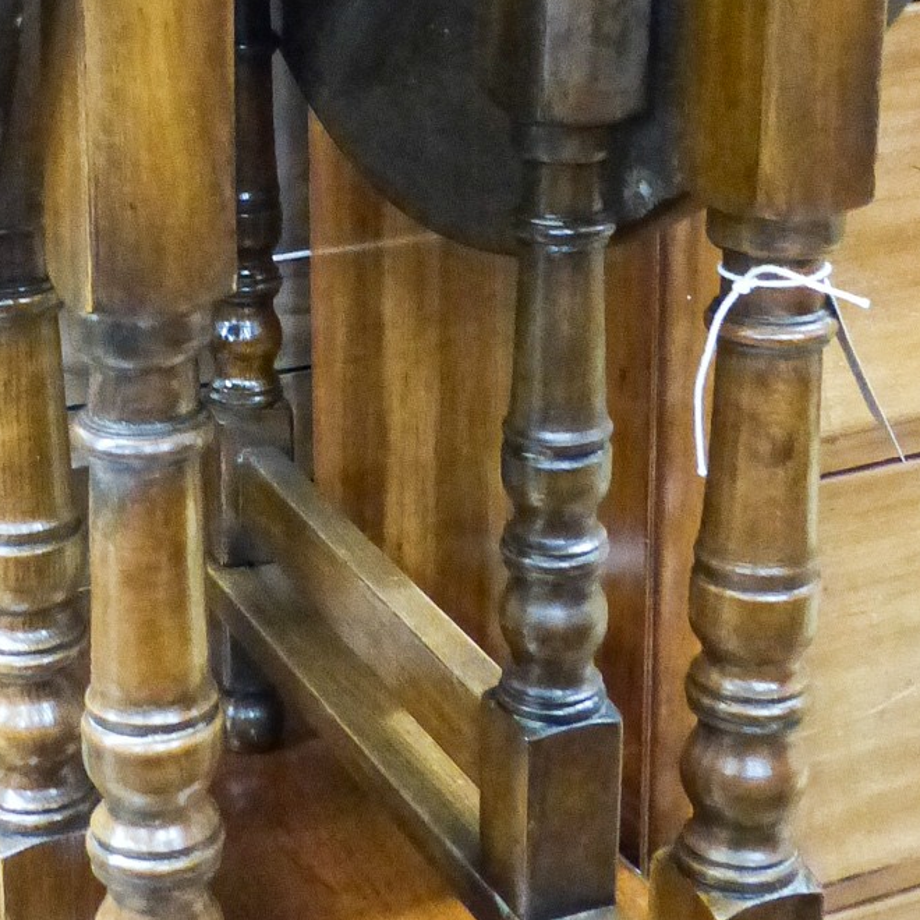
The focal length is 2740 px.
Q: How long would a straight line from the white string tie near (781, 286) to the turned table leg near (145, 351) be?
A: 215 mm
Q: How long would a straight line from pixel (407, 265) to pixel (894, 488) be?
A: 322 mm
Q: How long would a straight line from pixel (552, 607) to pixel (919, 184) be?
A: 230 mm
Q: Camera-to-pixel (894, 488) range?
A: 1151 mm
Q: camera distance: pixel (552, 607) less than the turned table leg near (145, 351)? Return a boolean.
A: false
Q: Give the depth of the white string tie relative to the camera.
A: 878 mm
